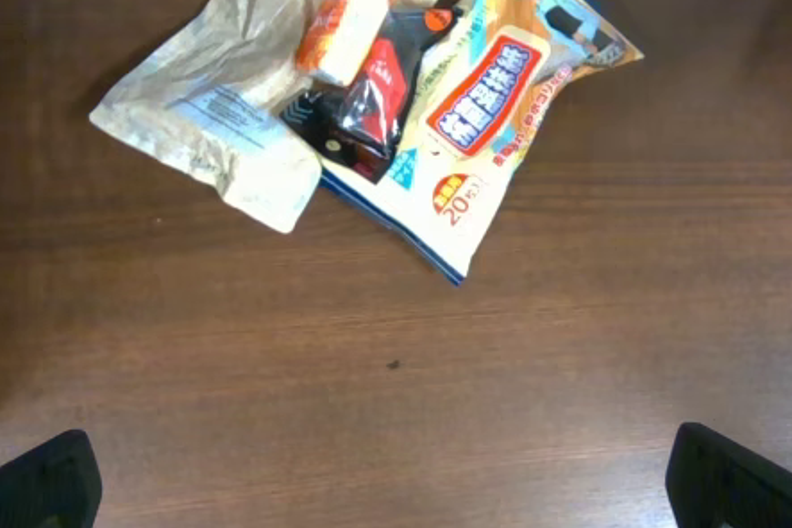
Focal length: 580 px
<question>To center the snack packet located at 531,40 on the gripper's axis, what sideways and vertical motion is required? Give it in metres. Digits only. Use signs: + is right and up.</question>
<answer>(0.09, 0.03)</answer>
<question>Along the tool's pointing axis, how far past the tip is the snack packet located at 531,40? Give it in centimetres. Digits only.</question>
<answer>34</answer>
